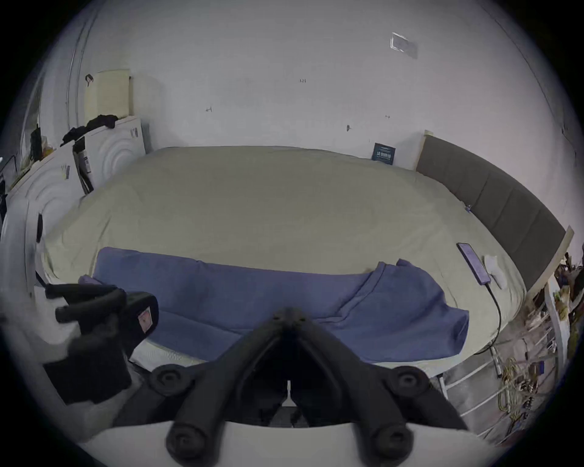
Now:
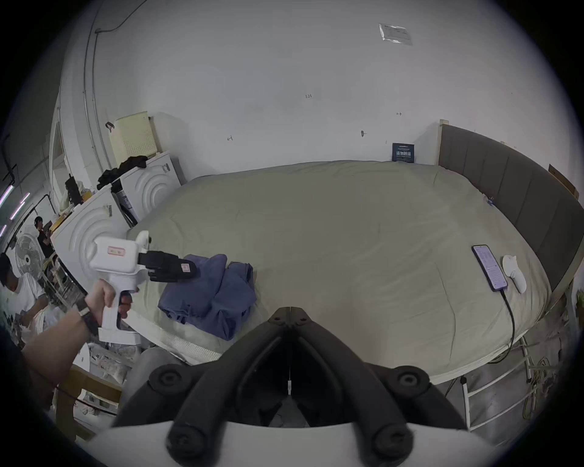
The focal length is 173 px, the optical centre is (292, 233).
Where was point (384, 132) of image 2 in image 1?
[369, 131]
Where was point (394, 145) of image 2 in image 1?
[376, 145]
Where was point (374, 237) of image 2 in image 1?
[369, 223]
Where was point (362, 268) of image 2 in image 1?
[364, 253]
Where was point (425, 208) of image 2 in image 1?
[411, 204]
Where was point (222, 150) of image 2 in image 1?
[197, 121]
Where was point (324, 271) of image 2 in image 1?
[324, 253]
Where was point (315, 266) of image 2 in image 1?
[313, 246]
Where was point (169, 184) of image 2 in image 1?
[133, 151]
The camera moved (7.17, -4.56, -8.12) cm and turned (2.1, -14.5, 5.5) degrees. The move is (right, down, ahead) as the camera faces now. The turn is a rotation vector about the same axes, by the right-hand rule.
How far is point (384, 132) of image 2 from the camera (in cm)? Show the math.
Match in image 1: (369, 131)
Lens distortion: too large to triangulate
Depth by eye ≈ 93.7 cm
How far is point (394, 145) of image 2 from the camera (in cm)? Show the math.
Match in image 1: (376, 145)
Lens distortion: too large to triangulate
Depth by eye ≈ 96.7 cm
